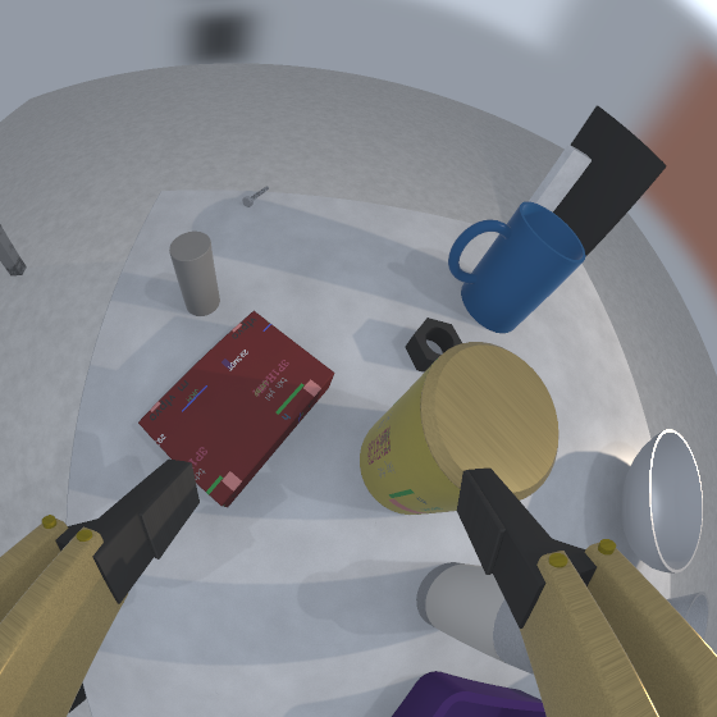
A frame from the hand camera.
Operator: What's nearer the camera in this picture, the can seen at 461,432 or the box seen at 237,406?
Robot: can
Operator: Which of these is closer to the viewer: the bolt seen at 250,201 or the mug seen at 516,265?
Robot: mug
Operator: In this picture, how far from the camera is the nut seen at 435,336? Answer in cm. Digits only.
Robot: 26.9
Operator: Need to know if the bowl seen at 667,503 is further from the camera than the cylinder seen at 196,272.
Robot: Yes
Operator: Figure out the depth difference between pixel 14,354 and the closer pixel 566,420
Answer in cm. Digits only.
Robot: 57.3
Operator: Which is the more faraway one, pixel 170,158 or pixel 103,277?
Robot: pixel 170,158
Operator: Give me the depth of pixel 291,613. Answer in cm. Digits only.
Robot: 15.8
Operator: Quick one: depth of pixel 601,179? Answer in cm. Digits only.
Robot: 124.2
